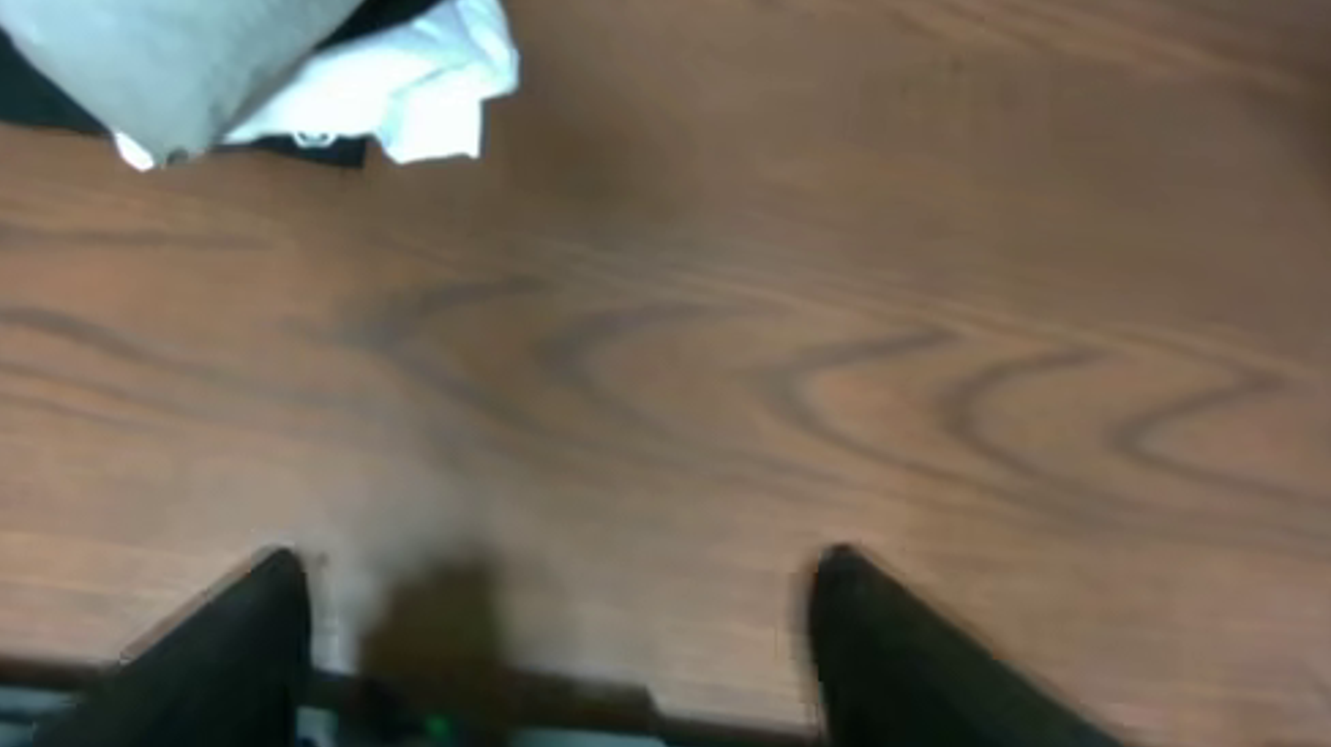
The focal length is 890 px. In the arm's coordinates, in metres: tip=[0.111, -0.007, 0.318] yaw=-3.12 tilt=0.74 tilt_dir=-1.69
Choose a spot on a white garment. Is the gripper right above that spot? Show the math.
White garment: at (402, 85)
Where the gripper would land: (465, 539)
Offset right in the picture ≈ -0.040 m
Offset up in the picture ≈ 0.206 m
Picture right, in the arm's axes = (cos(yaw), sin(yaw)) = (cos(-3.12), sin(-3.12)) = (-1.000, -0.022)
Picture up, in the arm's axes = (-sin(yaw), cos(yaw)) = (0.022, -1.000)
Move = offset right × picture right + offset up × picture up = -0.040 × (-1.000, -0.022) + 0.206 × (0.022, -1.000) = (0.045, -0.205) m
Goal = tip + move = (0.111, -0.007) + (0.045, -0.205) = (0.156, -0.212) m
Distance to move = √(0.045² + (-0.205)²) = 0.210 m
Lined up (within 0.02 m)? 0.210 ≥ 0.02, so no
